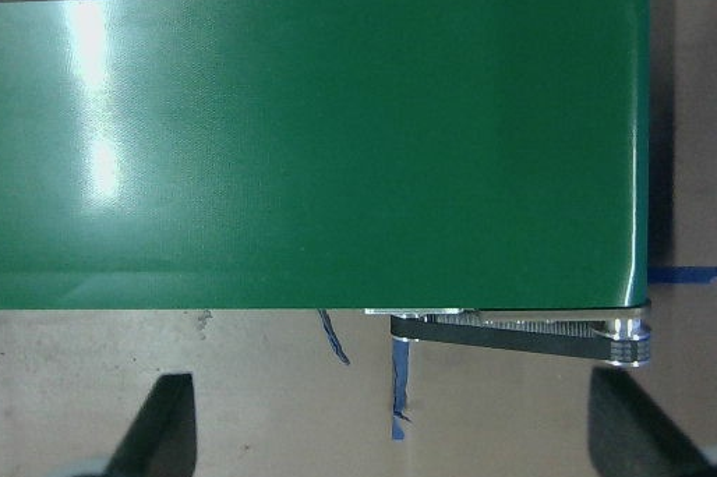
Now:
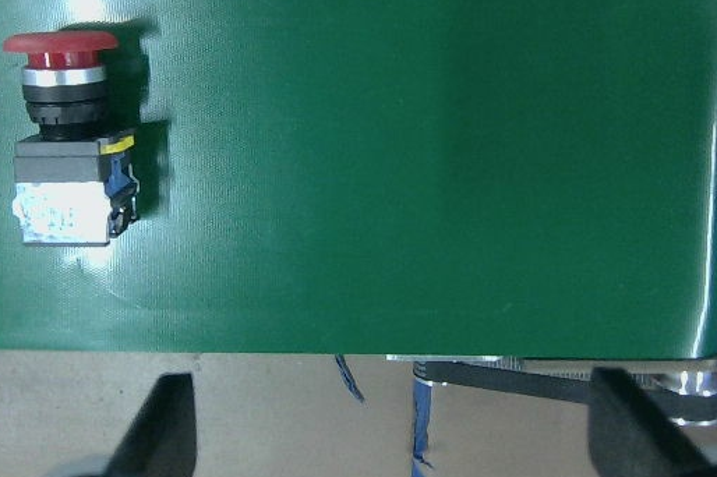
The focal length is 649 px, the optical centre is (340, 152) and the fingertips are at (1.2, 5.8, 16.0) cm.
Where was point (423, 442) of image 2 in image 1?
[402, 400]
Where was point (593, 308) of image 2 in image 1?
[539, 267]
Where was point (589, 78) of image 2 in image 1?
[530, 74]
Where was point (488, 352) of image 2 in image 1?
[452, 304]
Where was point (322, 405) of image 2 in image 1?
[313, 368]
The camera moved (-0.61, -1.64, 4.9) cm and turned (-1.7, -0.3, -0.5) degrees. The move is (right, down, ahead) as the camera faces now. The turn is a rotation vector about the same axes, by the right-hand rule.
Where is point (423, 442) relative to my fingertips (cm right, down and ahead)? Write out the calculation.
Match in image 1: (402, 400)
Lens distortion: small
With the camera's turn undone = (402, 400) rotated by (1.7, 0.3, 0.5) degrees = (403, 379)
Disparity in y = 379 - 442 = -63 px
Pixels from centre = 379 - 152 = 227 px
Depth = (focal length * move down - pixels from centre * move ahead) / disparity = (649 * (-1.64) - 227 * 4.9) / (-63) = (-1064.36 - 1112.3) / (-63) = -2176.66 / (-63) = 34.6 cm
Right of the camera = (x - centre x) * depth / focal length = (423 - 340) * 34.6 / 649 = 4.4 cm
Down from the camera = (y - centre y) * depth / focal length = (442 - 152) * 34.6 / 649 = 15.5 cm
From the fingertips = (right, down, depth) - fingertips = (4.4, 15.5, 34.6) - (1.2, 5.8, 16.0) = (3.2, 9.7, 18.6) cm
Is that point where the fingertips would close? no
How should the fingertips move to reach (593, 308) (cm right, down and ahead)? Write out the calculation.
Match in image 1: (539, 267)
Lens distortion: small
With the camera's turn undone = (539, 267) rotated by (1.7, 0.3, 0.5) degrees = (541, 249)
Disparity in y = 249 - 308 = -59 px
Pixels from centre = 249 - 152 = 97 px
Depth = (focal length * move down - pixels from centre * move ahead) / disparity = (649 * (-1.64) - 97 * 4.9) / (-59) = (-1064.36 - 475.3) / (-59) = -1539.66 / (-59) = 26.1 cm
Right of the camera = (x - centre x) * depth / focal length = (593 - 340) * 26.1 / 649 = 10.2 cm
Down from the camera = (y - centre y) * depth / focal length = (308 - 152) * 26.1 / 649 = 6.3 cm
From the fingertips = (right, down, depth) - fingertips = (10.2, 6.3, 26.1) - (1.2, 5.8, 16.0) = (9.0, 0.5, 10.1) cm
Is that point where the fingertips would close? no
